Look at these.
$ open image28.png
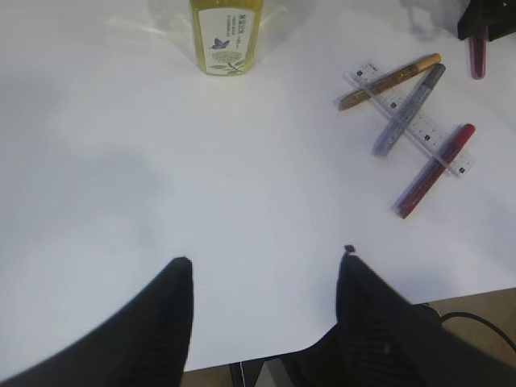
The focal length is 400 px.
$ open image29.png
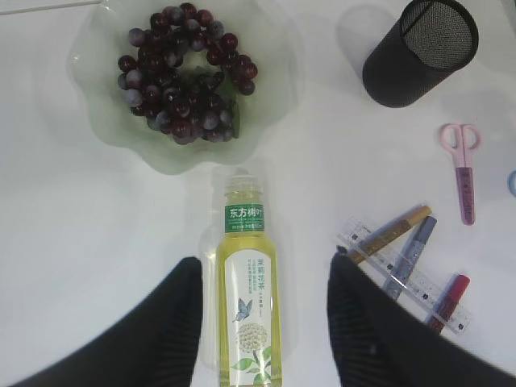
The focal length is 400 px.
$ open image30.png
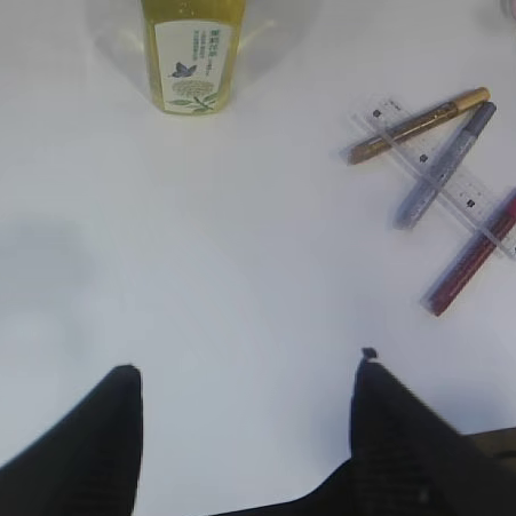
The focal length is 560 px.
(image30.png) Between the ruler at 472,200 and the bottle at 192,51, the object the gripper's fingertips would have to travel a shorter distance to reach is the bottle.
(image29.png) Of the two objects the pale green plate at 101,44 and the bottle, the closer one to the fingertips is the bottle.
